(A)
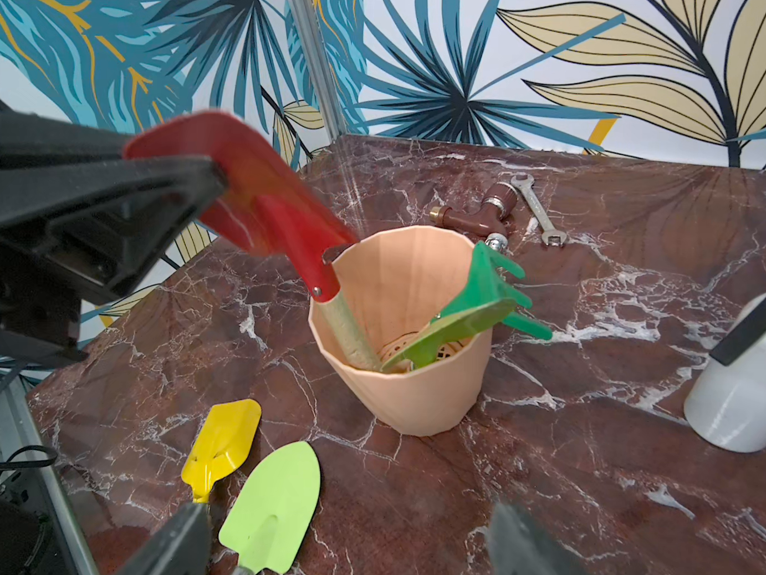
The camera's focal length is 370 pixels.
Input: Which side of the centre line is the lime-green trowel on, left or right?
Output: Left
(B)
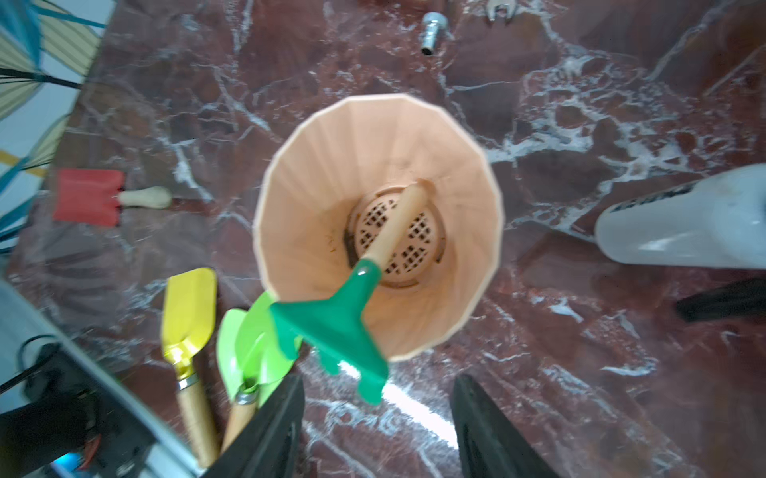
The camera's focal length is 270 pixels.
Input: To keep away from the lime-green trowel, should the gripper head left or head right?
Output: Right
